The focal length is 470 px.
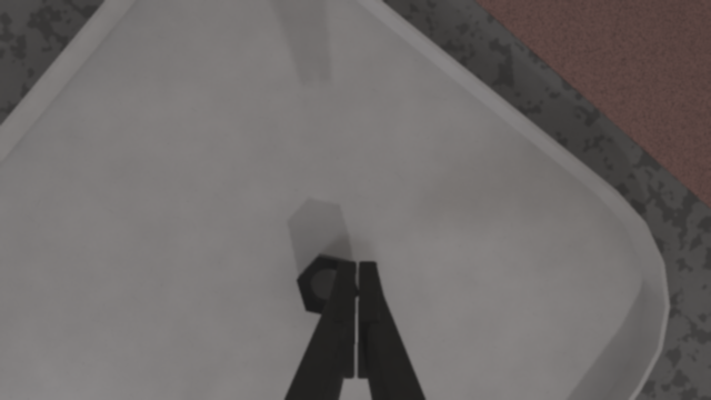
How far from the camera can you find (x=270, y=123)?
0.230 meters

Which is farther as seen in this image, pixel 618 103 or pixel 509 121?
pixel 618 103

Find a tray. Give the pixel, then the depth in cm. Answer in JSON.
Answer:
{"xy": [283, 168], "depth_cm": 23.0}

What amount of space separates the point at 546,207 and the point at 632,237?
0.045m

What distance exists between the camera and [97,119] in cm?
22.6

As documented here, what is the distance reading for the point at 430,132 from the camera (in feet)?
0.767

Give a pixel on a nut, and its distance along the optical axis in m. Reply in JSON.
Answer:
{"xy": [304, 281], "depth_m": 0.216}

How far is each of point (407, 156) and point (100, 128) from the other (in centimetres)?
14.7

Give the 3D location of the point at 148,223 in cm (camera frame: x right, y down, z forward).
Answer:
(-9.9, 1.1, 22.6)

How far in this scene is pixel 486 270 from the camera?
23.4 centimetres

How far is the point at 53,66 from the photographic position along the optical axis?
0.212m

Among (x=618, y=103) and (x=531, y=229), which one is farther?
(x=618, y=103)

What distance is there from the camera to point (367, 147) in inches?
9.13

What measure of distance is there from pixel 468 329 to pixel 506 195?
0.226 feet

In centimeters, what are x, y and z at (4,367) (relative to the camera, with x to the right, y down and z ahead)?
(-16.4, 7.8, 22.2)

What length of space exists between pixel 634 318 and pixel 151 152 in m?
0.251

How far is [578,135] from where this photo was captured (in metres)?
0.240

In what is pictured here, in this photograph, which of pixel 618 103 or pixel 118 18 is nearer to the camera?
pixel 118 18

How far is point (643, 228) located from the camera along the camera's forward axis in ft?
0.734
